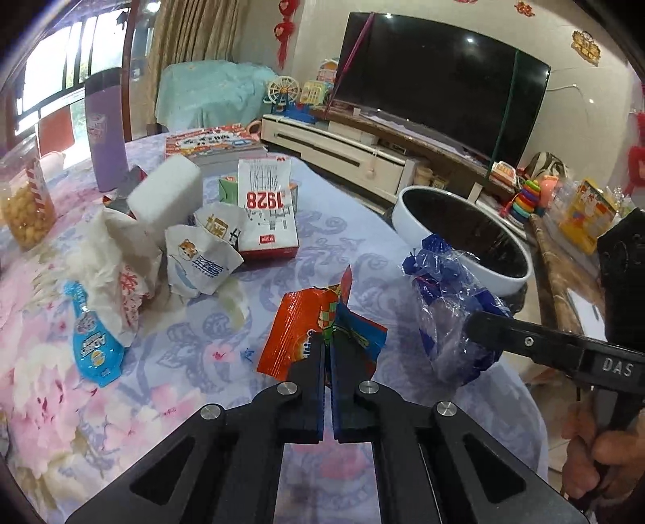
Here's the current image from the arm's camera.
distance from camera to the spot at pixel (461, 169)? I need it in m. Format: JSON
Answer:
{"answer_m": 0.993}
Is the spot at pixel (514, 267) farther from the camera than the spot at pixel (213, 92), or is it the other way around? Format: JSON
Answer:
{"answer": "spot at pixel (213, 92)"}
Compare the spot at pixel (433, 120) with the spot at pixel (209, 399): which one is closer to the camera? Format: JSON
Answer:
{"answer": "spot at pixel (209, 399)"}
distance from camera to the spot at pixel (246, 109)? I need it in m. Format: JSON
Answer:
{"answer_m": 1.409}
